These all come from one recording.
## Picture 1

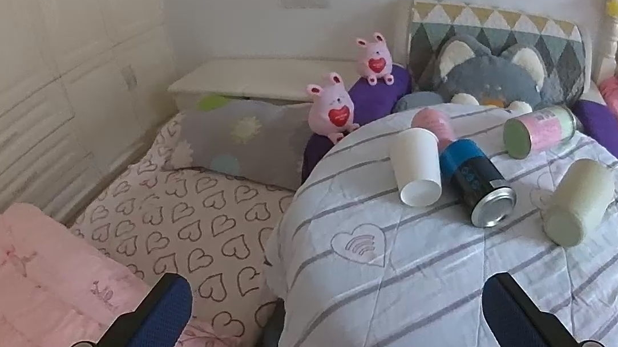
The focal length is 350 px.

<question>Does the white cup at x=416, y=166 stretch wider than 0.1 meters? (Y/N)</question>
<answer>N.</answer>
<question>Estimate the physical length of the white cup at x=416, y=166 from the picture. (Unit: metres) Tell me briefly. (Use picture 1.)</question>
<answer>Somewhere around 0.105 meters.</answer>
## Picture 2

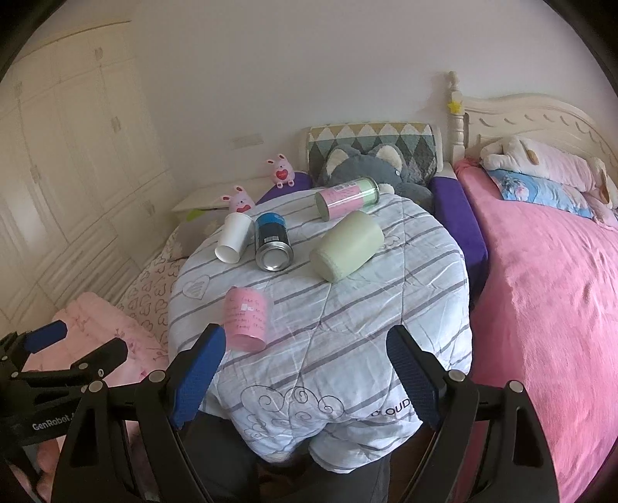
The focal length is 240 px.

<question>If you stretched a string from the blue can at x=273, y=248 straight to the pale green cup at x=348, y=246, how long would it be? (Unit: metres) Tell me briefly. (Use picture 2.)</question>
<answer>Somewhere around 0.121 meters.</answer>
